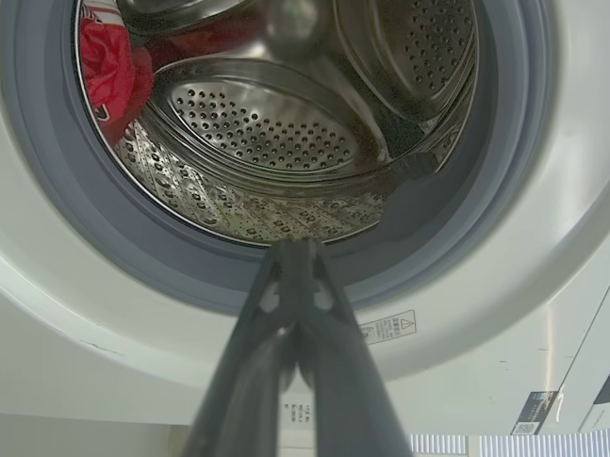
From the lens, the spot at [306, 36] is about 64.8cm away.
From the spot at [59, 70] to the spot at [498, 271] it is 35.7cm.
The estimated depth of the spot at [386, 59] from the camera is 65.3cm.
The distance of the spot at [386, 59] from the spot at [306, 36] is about 11.6cm.
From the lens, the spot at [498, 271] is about 35.4cm away.
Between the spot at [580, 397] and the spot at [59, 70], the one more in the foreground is the spot at [59, 70].
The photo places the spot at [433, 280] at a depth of 36.6cm.
